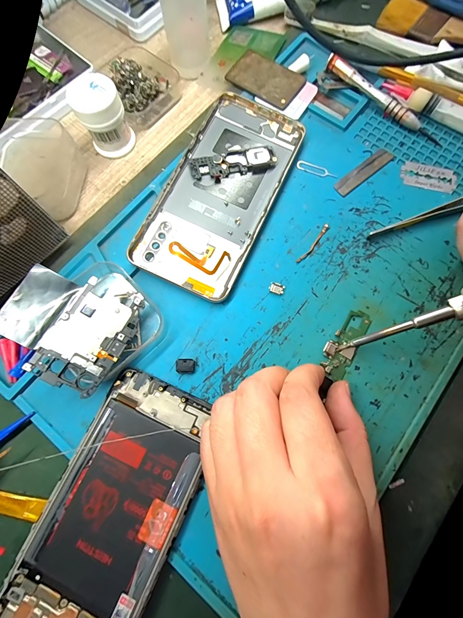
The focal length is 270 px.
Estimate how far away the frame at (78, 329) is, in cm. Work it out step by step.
Edges: (132, 285), (51, 384)
Physical size ~ 7.8 cm
Apparent size = sqrt((132 - 51)**2 + (384 - 285)**2) = 128 px
Depth = focal length * physical size / apparent size = 270 * 7.8 / 128 = 16.5 cm
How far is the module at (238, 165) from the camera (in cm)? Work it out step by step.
Edges: (190, 174), (275, 156)
Physical size ~ 6.7 cm
Apparent size = sqrt((275 - 190)**2 + (174 - 156)**2) = 87 px
Depth = focal length * physical size / apparent size = 270 * 6.7 / 87 = 20.8 cm
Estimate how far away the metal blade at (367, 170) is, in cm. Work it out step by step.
Edges: (337, 192), (389, 152)
Physical size ~ 5.2 cm
Apparent size = sqrt((389 - 337)**2 + (192 - 152)**2) = 66 px
Depth = focal length * physical size / apparent size = 270 * 5.2 / 66 = 21.3 cm
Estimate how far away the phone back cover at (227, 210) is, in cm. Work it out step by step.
Edges: (262, 106), (173, 284)
Physical size ~ 15.0 cm
Apparent size = sqrt((262 - 173)**2 + (284 - 106)**2) = 199 px
Depth = focal length * physical size / apparent size = 270 * 15.0 / 199 = 20.4 cm
